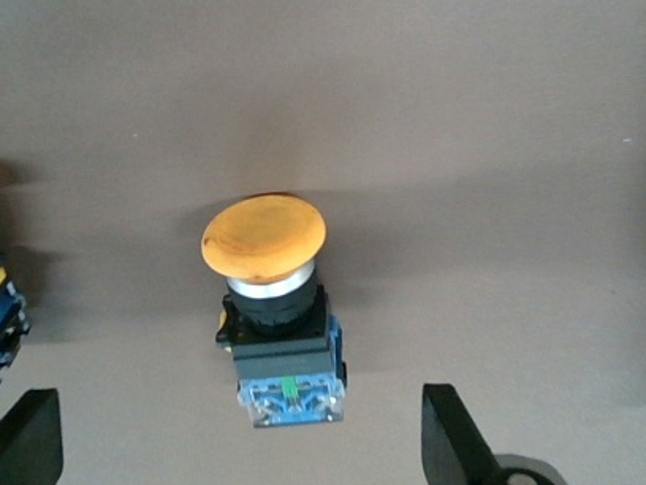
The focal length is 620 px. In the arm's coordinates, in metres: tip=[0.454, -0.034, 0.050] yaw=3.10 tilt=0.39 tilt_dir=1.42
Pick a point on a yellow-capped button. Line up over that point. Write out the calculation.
Yellow-capped button: pixel (269, 233)
Spot straight below the gripper: (254, 319)
Offset right in the picture ~ 0.006 m
Offset up in the picture ~ 0.028 m
Picture right, in the arm's axes = (cos(yaw), sin(yaw)) = (cos(3.10), sin(3.10)) = (-0.999, 0.042)
Picture up, in the arm's axes = (-sin(yaw), cos(yaw)) = (-0.042, -0.999)
Move = offset right * picture right + offset up * picture up = 0.006 * (-0.999, 0.042) + 0.028 * (-0.042, -0.999) = (-0.007, -0.028) m
New position = tip + move = (0.454, -0.034) + (-0.007, -0.028) = (0.447, -0.062) m
Distance to move = sqrt((-0.007)**2 + (-0.028)**2) = 0.029 m
Lined up already (within 0.02 m)? 0.029 >= 0.02, so no
